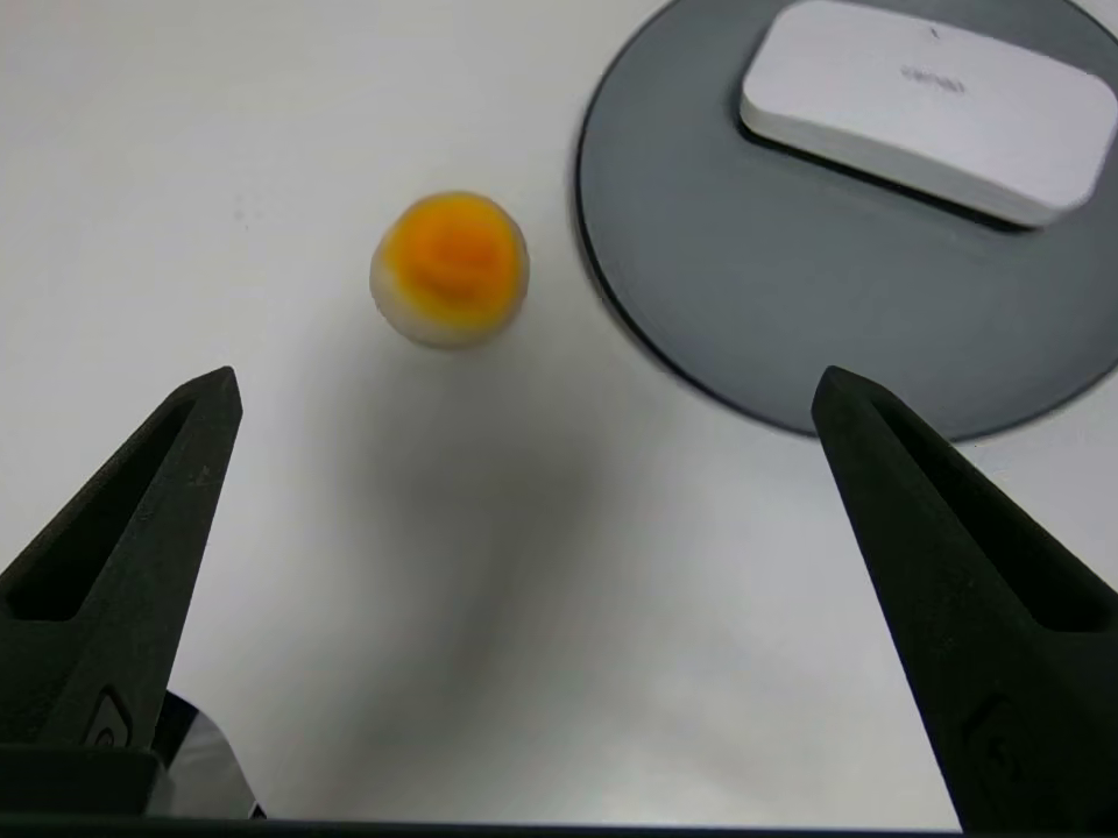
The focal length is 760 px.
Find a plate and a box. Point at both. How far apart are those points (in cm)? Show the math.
Plate: pixel (791, 303), depth: about 31.2 cm
Box: pixel (929, 105), depth: about 29.7 cm
Gap across the image: about 9.0 cm
Depth gap = 31.2 - 29.7 = 1.5 cm
Distance = sqrt(gap across the image^2 + depth gap^2) = sqrt(9.0^2 + 1.5^2) = 9.1 cm
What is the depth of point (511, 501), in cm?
30.6
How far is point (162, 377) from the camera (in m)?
0.335
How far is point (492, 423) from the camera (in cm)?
31.6
